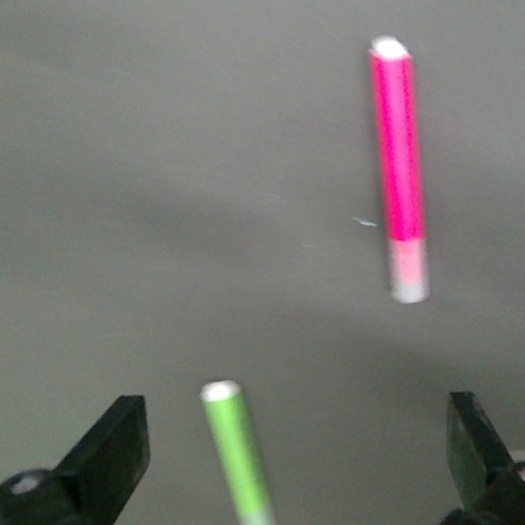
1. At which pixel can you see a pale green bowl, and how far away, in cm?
No pale green bowl in view.
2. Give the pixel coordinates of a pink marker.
398,165
